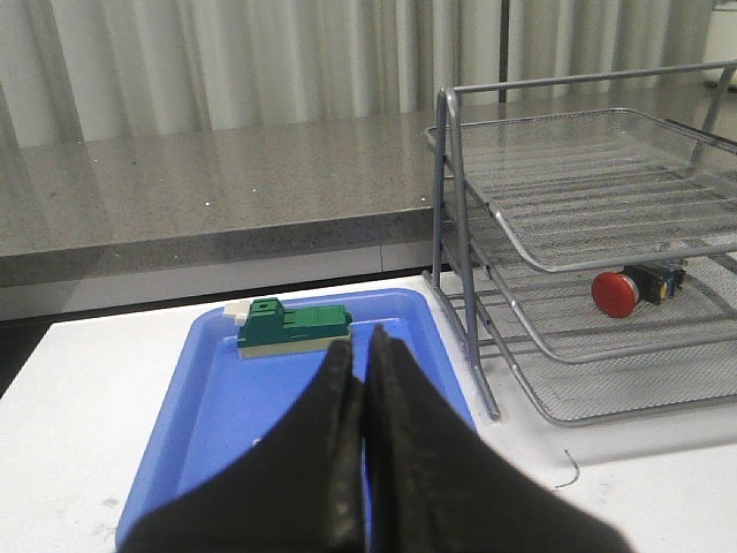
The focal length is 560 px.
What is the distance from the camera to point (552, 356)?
1.331 feet

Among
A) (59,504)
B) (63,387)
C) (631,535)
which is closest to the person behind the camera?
(631,535)

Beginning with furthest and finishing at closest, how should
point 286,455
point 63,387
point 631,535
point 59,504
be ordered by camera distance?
point 63,387, point 59,504, point 631,535, point 286,455

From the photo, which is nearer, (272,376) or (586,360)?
(586,360)

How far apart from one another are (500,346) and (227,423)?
251 millimetres

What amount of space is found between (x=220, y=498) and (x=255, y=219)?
67.5cm

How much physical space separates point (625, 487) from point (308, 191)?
0.546m

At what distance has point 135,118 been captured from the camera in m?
1.257

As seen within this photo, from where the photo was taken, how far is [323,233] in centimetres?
71.2

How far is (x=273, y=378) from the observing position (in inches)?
22.18

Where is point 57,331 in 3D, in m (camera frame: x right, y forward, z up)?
(-0.375, 0.684, -0.096)

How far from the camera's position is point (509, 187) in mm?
579

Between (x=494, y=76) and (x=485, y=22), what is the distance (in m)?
0.120

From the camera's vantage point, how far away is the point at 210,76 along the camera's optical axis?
1.229 metres

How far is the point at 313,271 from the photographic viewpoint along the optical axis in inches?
29.03

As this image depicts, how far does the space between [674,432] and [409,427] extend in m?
0.468

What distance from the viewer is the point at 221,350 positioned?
61.3 centimetres

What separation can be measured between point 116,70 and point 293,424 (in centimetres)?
131.6

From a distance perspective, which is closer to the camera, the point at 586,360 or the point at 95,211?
the point at 586,360

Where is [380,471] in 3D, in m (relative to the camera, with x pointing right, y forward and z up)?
(0.002, 0.090, -0.035)

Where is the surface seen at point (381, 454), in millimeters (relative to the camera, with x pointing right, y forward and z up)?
(2, 90, -32)

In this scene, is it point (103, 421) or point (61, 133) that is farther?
point (61, 133)

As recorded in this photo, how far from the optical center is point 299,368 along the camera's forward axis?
576 millimetres
